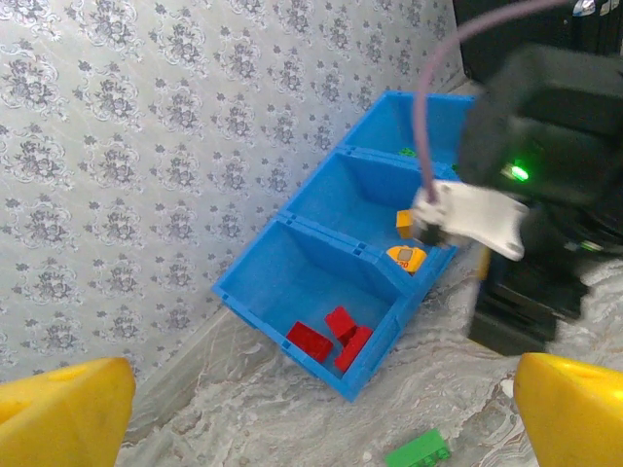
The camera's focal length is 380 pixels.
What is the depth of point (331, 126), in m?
0.701
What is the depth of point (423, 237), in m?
0.289
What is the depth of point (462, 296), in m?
0.507
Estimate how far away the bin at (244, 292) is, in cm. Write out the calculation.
Actual size: about 25.1 cm
Edges: (302, 186), (427, 293)
Size in pixels = sqrt((427 - 302)^2 + (293 - 186)^2) = 165 px
Depth = focal length * actual size / size in pixels = 380 * 25.1 / 165 = 57.8 cm
